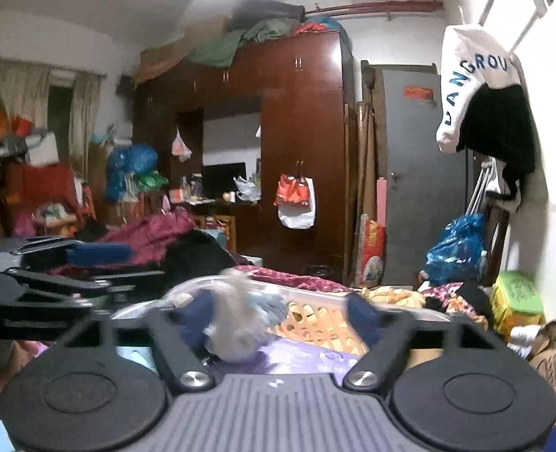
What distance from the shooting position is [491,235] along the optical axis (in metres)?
1.221

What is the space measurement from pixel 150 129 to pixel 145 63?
99.2 centimetres

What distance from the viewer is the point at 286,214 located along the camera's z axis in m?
2.497

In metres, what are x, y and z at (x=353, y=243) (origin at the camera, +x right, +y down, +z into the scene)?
(0.668, 0.153, 2.498)

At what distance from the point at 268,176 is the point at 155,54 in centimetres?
235.0

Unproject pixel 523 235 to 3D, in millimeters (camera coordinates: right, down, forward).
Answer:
(1092, 38, 932)

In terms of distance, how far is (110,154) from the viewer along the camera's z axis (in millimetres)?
2988

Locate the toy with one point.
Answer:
(242, 324)

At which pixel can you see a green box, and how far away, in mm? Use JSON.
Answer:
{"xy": [518, 297], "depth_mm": 727}

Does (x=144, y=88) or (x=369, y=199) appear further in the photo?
(x=144, y=88)

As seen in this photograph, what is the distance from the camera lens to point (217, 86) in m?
2.667

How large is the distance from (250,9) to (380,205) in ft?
8.122

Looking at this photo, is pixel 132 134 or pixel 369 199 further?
pixel 132 134

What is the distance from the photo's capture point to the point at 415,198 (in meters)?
2.343

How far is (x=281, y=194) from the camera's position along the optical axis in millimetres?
2471

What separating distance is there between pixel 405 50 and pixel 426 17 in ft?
1.720

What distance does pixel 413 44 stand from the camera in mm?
2256

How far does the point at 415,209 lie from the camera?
235.6 centimetres
